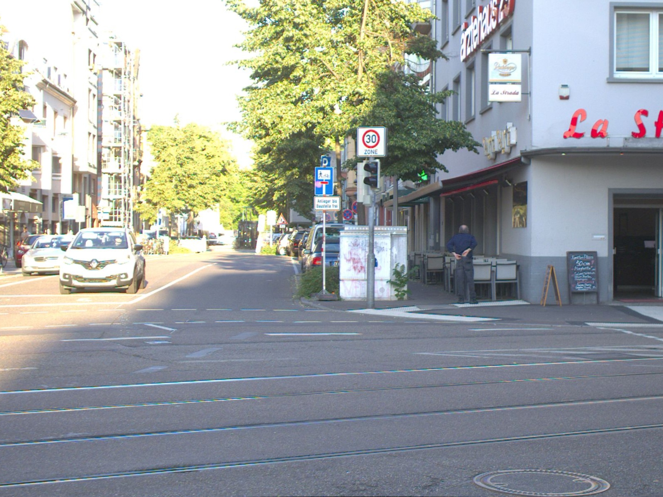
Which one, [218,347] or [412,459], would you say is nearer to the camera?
[412,459]

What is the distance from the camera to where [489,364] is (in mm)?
16007

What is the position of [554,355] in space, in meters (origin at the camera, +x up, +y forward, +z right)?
(-1.30, 17.28, 2.72)

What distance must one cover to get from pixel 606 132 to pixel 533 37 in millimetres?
3201

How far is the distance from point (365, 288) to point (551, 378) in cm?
1711

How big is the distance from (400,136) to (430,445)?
18.9 meters

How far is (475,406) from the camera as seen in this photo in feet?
39.2

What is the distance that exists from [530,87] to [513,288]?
20.0 ft

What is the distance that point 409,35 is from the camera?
35046mm

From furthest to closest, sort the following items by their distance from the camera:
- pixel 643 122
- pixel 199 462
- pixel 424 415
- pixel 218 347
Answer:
pixel 643 122
pixel 218 347
pixel 424 415
pixel 199 462

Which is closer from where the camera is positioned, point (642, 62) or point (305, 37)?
point (642, 62)

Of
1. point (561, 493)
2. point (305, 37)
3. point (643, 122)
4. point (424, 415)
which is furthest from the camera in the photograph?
point (305, 37)

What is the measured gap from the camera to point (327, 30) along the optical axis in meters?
34.3

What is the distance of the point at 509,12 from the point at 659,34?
17.5 ft

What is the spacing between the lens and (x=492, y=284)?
3106 centimetres

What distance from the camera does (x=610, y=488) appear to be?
8.25 m

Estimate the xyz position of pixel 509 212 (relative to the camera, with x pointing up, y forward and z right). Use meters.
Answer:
(0.91, 36.01, 4.51)

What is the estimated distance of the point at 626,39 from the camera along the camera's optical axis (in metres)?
30.0

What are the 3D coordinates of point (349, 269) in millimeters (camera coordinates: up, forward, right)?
(-495, 34367, 443)

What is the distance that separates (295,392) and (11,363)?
4162 millimetres

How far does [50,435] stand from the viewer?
1012 centimetres

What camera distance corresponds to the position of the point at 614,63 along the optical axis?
2997cm
